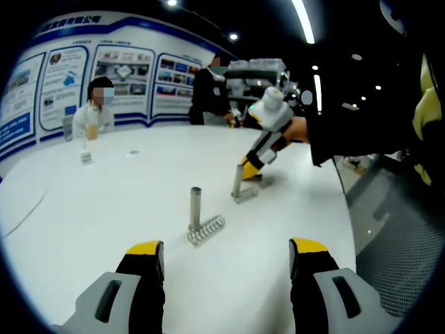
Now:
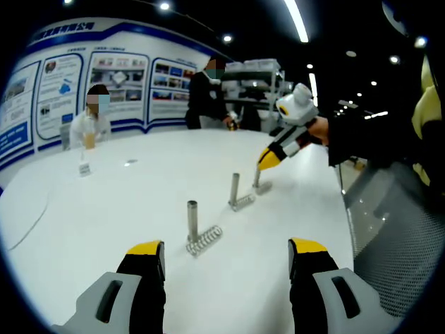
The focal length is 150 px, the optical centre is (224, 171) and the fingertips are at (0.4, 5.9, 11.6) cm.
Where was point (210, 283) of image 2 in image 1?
[211, 274]
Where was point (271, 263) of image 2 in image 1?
[272, 258]
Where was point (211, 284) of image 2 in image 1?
[212, 275]
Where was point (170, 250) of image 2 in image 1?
[170, 239]
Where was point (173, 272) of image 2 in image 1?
[173, 262]
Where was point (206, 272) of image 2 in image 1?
[207, 263]
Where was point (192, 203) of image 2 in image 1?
[196, 190]
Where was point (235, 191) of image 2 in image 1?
[239, 183]
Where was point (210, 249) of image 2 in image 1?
[212, 239]
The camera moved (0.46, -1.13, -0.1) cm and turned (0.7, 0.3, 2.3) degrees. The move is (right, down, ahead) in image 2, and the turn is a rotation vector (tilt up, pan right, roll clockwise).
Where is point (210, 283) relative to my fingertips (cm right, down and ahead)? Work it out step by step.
Match in image 1: (211, 274)
Lens distortion: too large to triangulate
Depth ~ 12.2 cm
Right of the camera ~ -1.4 cm
Down from the camera ~ 11.4 cm
From the fingertips = (right, down, depth) - fingertips = (-1.4, 11.4, 12.2) - (0.4, 5.9, 11.6) = (-1.8, 5.5, 0.6) cm
Would closing now pinch that exact spot? no
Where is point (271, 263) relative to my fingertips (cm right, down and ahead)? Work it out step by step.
Match in image 1: (272, 258)
Lens distortion: too large to triangulate
Depth ~ 14.9 cm
Right of the camera ~ 5.7 cm
Down from the camera ~ 11.0 cm
From the fingertips = (right, down, depth) - fingertips = (5.7, 11.0, 14.9) - (0.4, 5.9, 11.6) = (5.3, 5.1, 3.3) cm
Would closing now pinch that exact spot? no
